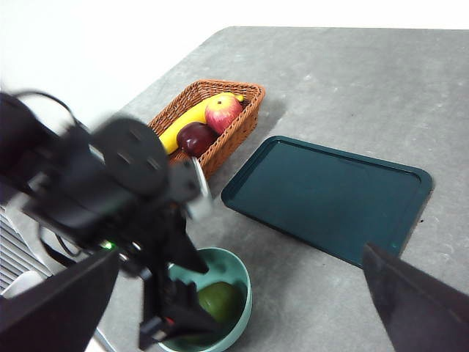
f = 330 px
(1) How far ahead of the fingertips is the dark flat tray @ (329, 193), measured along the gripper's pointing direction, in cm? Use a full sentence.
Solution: The forward offset of the dark flat tray @ (329, 193) from the gripper's fingertips along the gripper's pointing direction is 32.0 centimeters.
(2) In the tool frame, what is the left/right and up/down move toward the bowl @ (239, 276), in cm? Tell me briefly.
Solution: It's 0.2 centimeters to the left and 18.2 centimeters down.
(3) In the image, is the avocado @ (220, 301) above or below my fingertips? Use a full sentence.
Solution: In the image, the avocado @ (220, 301) is below the fingertips.
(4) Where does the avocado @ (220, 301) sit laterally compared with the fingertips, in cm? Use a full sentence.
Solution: The left-right offset of the avocado @ (220, 301) with respect to the end effector is 2.2 centimeters to the left.
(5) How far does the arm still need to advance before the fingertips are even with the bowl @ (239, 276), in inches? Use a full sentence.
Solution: The axial distance from the jaws to the bowl @ (239, 276) is 8.6 inches.
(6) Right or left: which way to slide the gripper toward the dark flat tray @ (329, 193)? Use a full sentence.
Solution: To line up with the dark flat tray @ (329, 193), the gripper must shift right.
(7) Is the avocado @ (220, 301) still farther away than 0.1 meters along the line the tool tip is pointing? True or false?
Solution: true
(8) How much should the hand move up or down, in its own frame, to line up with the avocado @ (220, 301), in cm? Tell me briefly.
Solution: It's 18.9 centimeters down.
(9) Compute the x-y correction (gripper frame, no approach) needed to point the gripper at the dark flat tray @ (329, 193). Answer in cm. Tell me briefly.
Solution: Shift 12.5 centimeters to the right and 12.1 centimeters down.
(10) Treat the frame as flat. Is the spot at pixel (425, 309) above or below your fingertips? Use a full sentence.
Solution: In the frame, the spot at pixel (425, 309) is below the fingertips.
